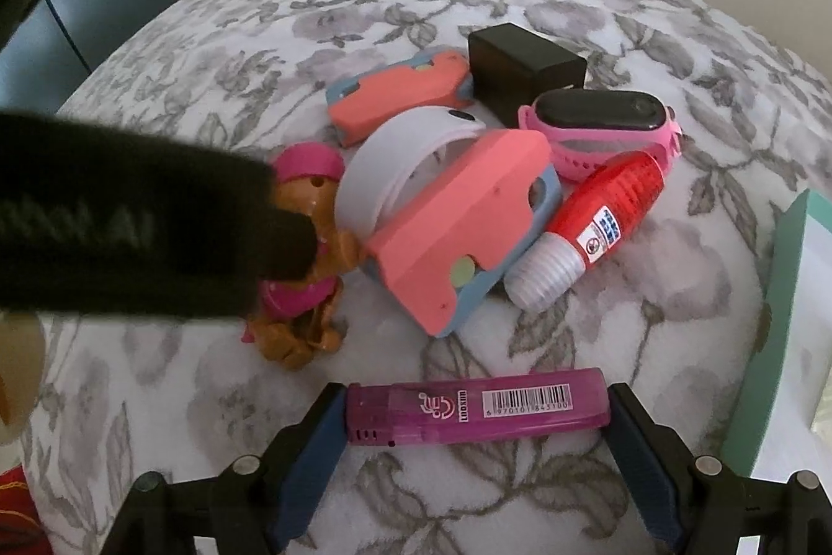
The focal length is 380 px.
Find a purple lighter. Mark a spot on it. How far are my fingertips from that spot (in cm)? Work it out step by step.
Where the fingertips would meet: at (476, 389), depth ~ 12.9 cm
Purple lighter: at (502, 408), depth ~ 10.4 cm
Ahead = object depth - fingertip depth = 10.4 - 12.9 = -2.5 cm
Right of the fingertips ~ 0.7 cm
Down from the fingertips ~ -0.1 cm
Distance = sqrt(ahead**2 + right**2 + down**2) = sqrt((-2.5)**2 + 0.7**2 + (-0.1)**2) = 2.6 cm
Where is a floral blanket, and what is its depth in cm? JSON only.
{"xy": [491, 548], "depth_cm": 9.6}
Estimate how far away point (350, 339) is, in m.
0.13
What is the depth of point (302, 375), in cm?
12.1
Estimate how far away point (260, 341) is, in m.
0.11
